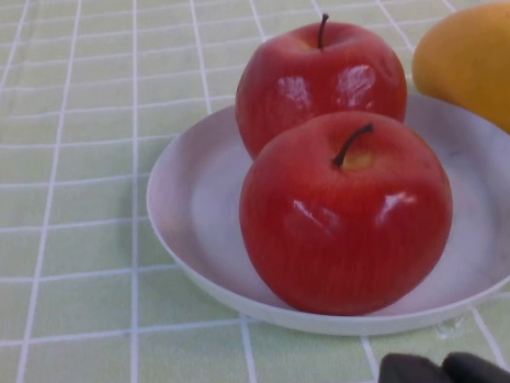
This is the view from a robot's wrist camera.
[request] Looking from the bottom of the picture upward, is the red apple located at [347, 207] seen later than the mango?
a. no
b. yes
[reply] a.
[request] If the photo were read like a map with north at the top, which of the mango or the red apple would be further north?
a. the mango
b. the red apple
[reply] a.
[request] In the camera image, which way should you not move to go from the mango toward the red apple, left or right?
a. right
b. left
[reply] a.
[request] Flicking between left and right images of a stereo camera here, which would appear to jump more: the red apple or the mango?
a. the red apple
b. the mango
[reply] a.
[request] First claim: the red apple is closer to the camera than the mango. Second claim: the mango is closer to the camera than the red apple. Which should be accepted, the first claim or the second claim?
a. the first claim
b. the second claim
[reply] a.
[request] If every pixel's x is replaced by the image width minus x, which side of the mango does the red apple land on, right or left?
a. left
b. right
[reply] b.
